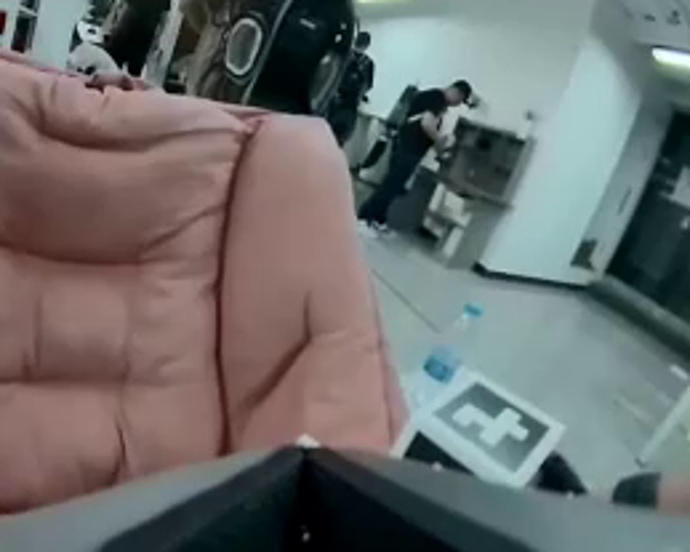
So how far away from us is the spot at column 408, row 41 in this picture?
About 403.8 cm.
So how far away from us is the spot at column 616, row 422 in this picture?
About 211.2 cm.
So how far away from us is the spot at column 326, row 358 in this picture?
About 43.3 cm.
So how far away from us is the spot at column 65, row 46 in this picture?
About 196.2 cm.
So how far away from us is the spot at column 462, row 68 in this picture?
About 365.6 cm.
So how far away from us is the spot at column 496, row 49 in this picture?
About 339.9 cm.
